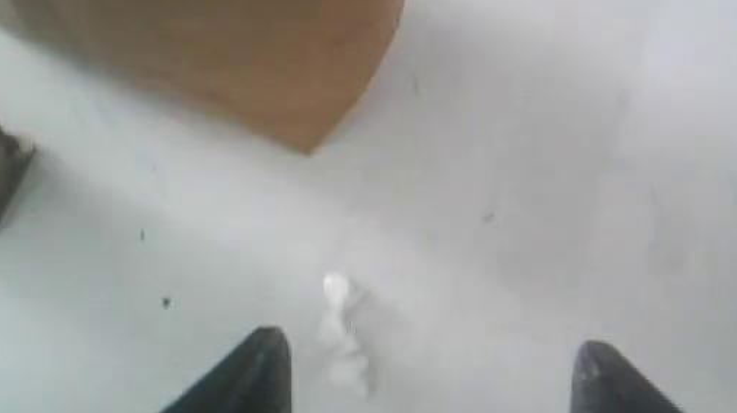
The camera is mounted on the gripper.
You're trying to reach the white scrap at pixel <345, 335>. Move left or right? From what I can see, left.
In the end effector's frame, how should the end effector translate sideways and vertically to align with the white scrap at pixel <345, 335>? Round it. Move the gripper 0.05 m left and 0.15 m down.
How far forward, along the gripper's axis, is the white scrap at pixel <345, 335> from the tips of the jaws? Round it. The white scrap at pixel <345, 335>: 0.26 m.
